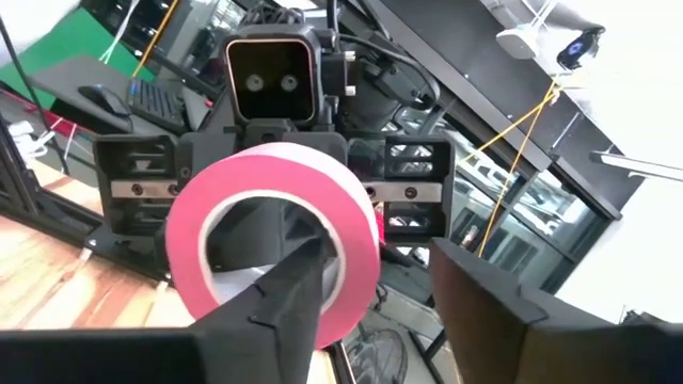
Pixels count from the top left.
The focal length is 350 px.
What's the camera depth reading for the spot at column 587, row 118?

Approx. 2720 millimeters

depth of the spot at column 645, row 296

Approx. 2552 millimeters

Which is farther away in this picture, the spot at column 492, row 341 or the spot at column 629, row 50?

The spot at column 629, row 50

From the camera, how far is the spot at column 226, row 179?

Approx. 93 millimeters

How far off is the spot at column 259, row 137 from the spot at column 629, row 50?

Approx. 2669 millimeters

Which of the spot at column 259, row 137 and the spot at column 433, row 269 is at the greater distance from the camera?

The spot at column 259, row 137

